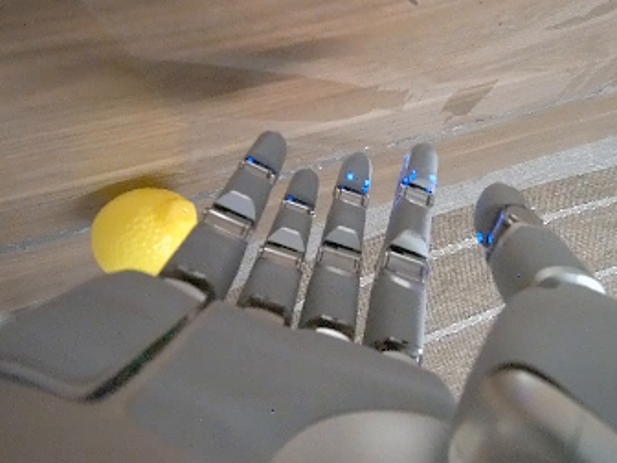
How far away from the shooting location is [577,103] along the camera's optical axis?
425 millimetres

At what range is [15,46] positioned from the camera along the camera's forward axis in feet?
0.492

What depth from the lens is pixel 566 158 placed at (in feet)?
2.087

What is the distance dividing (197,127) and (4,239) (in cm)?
18.9

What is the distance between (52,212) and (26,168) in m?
0.077

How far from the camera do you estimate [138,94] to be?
0.193 m

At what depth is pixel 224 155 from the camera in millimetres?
284

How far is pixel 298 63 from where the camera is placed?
201 mm

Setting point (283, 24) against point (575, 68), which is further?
point (575, 68)

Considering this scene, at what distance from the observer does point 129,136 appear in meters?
0.230

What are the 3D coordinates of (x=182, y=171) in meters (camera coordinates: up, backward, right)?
(0.038, -0.293, -0.084)

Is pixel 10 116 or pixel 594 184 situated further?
pixel 594 184

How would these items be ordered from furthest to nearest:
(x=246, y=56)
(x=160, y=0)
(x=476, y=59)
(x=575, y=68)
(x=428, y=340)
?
(x=428, y=340) → (x=575, y=68) → (x=476, y=59) → (x=246, y=56) → (x=160, y=0)

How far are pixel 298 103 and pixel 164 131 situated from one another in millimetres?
76

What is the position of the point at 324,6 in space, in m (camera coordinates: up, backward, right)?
(0.085, -0.166, 0.007)

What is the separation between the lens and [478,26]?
0.697 feet

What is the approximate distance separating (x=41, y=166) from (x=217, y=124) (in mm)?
93

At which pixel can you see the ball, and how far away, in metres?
(144,228), 0.275 metres
